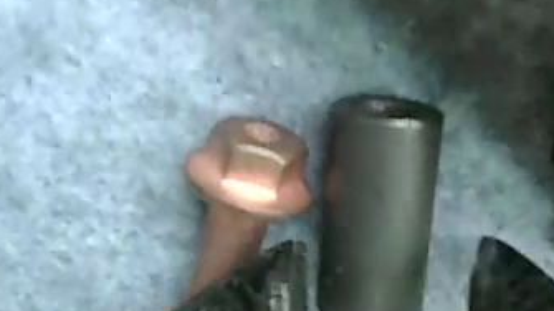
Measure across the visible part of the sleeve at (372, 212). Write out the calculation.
True size ≈ 1.8 cm
Opposite edges: (319, 208), (432, 218)
Apparent size = √((432 − 319)² + (218 − 208)²) = 113 px
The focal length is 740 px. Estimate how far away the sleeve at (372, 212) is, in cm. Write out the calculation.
Depth = focal length × true size / apparent size = 740 × 1.8 / 113 = 11.8 cm
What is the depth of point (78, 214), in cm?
12.6
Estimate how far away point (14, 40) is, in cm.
11.8
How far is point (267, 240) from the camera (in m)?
0.127
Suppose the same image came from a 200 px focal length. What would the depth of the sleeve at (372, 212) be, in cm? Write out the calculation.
Depth = focal length × true size / apparent size = 200 × 1.8 / 113 = 3.2 cm
